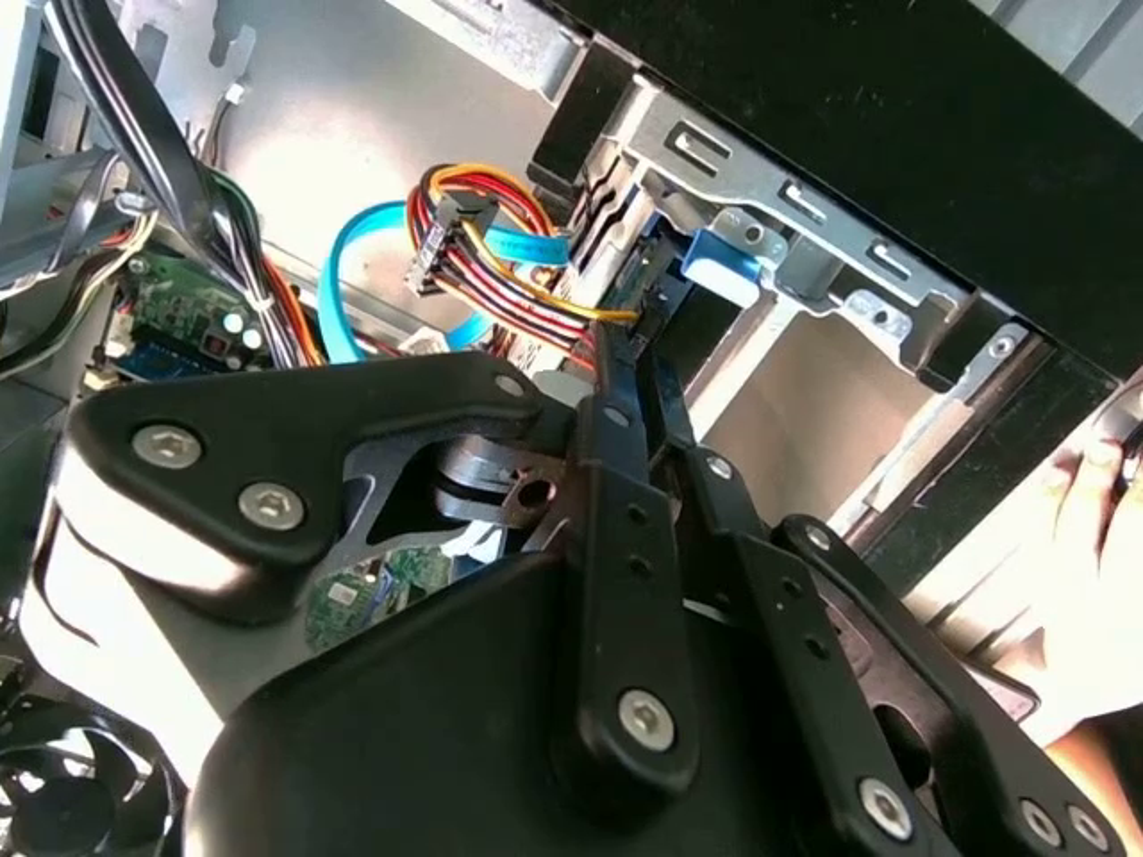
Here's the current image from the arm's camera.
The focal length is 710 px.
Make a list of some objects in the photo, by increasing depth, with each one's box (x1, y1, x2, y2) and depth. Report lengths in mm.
- multicolored wire bundle: [405, 164, 638, 368]; 162 mm
- black cable bundle: [48, 0, 305, 366]; 223 mm
- multicolored wire bundle: [211, 170, 325, 368]; 244 mm
- green circuit board: [125, 252, 268, 373]; 297 mm
- black cooling fan: [0, 696, 177, 857]; 318 mm
- green circuit board: [305, 548, 454, 653]; 376 mm

